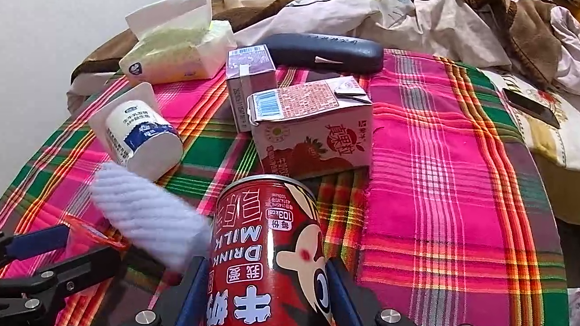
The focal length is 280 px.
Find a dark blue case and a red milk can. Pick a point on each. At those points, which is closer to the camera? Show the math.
Dark blue case: pixel (328, 52), depth ~ 25.5 cm
Red milk can: pixel (270, 279), depth ~ 9.0 cm
Compare the depths: 9.0 < 25.5
Answer: red milk can
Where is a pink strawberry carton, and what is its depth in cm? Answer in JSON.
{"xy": [310, 132], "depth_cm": 15.0}
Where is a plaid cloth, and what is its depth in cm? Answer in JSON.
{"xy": [449, 190], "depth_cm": 15.0}
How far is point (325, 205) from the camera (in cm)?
16.1
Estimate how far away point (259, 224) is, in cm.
10.3
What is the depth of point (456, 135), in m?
0.179
